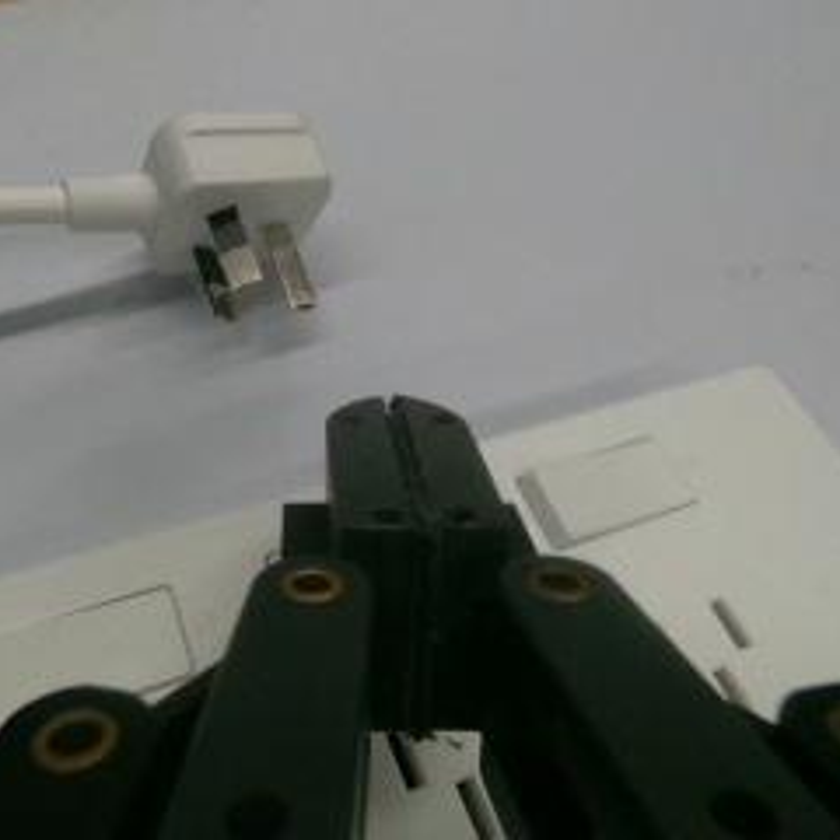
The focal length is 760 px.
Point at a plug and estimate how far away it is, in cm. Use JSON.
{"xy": [222, 201], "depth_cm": 14.9}
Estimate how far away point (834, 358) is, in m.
0.186
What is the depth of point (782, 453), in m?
0.137
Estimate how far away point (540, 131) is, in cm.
22.2
